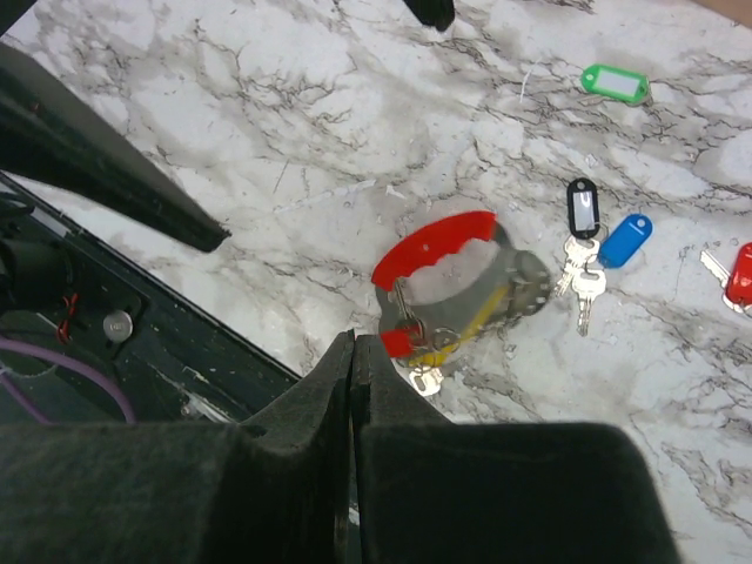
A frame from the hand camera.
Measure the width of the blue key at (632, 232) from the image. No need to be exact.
0.02 meters
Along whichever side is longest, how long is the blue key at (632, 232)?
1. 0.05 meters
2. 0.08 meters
1. 0.05 meters
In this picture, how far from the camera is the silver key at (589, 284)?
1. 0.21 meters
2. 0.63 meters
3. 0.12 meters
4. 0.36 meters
4. 0.36 meters
